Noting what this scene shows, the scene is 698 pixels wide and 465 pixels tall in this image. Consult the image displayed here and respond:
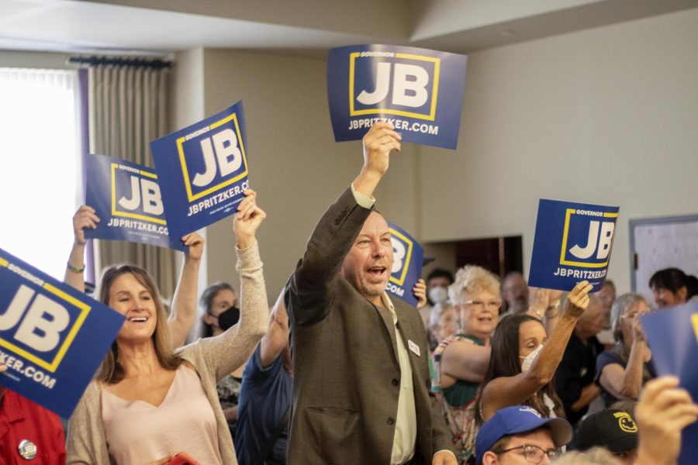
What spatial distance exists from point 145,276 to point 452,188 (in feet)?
19.9

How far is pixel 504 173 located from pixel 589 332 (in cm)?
278

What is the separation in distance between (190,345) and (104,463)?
1.61ft

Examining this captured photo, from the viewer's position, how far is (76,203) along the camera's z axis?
27.5 feet

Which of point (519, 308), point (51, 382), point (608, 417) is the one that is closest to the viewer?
point (51, 382)

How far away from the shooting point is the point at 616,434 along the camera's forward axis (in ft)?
9.64

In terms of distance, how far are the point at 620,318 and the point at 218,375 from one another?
8.85 ft

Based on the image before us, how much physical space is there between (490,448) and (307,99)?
21.4ft

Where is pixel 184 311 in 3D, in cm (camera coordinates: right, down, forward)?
(-61, 30, 372)

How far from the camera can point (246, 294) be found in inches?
117

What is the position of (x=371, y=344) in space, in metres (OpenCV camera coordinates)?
(0.06, 0.32, 2.83)

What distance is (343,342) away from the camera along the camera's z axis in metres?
2.83

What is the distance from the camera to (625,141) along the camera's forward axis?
774 cm

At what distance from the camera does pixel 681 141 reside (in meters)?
7.41

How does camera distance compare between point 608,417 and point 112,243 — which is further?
point 112,243

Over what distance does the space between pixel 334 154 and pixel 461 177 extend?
45.6 inches

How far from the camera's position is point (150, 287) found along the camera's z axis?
3100 mm

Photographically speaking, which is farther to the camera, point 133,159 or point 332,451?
point 133,159

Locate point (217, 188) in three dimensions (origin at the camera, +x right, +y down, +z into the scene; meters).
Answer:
(-0.43, -0.14, 3.23)

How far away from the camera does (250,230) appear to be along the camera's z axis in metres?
3.00

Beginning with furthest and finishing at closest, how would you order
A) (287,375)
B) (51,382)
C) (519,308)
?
1. (519,308)
2. (287,375)
3. (51,382)

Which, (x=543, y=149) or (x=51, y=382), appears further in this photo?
(x=543, y=149)

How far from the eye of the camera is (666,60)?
295 inches
